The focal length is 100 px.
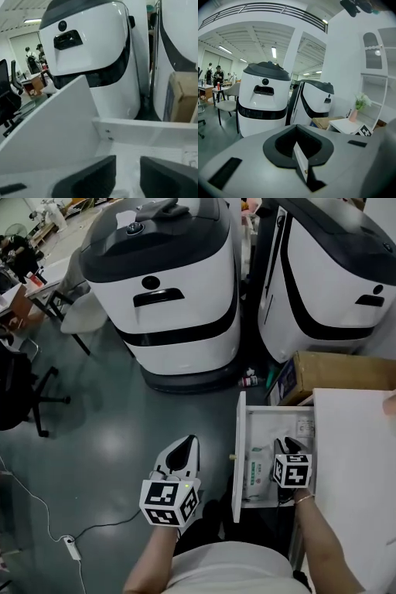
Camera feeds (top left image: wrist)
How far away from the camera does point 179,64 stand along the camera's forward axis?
367 millimetres

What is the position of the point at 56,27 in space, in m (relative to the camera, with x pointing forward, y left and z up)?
(0.482, 0.231, 0.355)

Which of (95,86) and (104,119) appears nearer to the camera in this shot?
(104,119)

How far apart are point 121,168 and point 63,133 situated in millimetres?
150

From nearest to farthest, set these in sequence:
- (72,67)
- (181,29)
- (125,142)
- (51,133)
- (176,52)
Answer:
1. (51,133)
2. (125,142)
3. (181,29)
4. (176,52)
5. (72,67)

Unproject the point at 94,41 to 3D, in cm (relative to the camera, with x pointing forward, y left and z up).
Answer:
(47.0, 2.9, 26.7)

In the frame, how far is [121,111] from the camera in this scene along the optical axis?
63.7cm

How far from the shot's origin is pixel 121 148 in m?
0.25

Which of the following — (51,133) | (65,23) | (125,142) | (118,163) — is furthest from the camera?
(65,23)

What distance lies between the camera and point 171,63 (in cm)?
41.1

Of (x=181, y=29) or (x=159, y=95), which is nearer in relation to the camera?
(x=181, y=29)

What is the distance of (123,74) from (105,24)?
26.6 centimetres

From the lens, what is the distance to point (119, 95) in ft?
1.93

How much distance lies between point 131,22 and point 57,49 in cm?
62.0

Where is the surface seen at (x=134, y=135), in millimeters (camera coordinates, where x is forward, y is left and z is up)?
(218, -77, -84)

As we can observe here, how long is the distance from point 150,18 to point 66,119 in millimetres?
894

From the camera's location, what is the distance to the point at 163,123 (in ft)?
0.56

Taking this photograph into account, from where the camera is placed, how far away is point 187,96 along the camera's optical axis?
0.518ft

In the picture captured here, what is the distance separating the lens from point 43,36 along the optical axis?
55.2cm

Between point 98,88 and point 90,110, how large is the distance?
13.12 inches

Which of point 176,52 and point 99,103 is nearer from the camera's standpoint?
point 176,52

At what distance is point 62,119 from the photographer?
0.580ft

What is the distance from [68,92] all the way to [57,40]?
470mm
